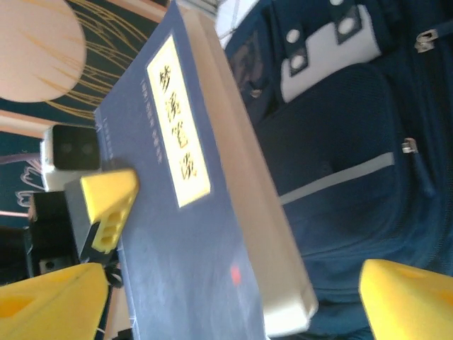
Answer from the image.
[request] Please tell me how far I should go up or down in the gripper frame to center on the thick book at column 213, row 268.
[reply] 1.2 inches down.
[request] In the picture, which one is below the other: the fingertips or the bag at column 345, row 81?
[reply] The fingertips.
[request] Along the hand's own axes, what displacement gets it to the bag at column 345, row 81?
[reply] 3.9 inches to the right, 1.4 inches up and 7.2 inches forward.
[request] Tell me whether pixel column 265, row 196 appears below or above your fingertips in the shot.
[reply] Above.
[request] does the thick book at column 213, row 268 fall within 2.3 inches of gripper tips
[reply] Yes.
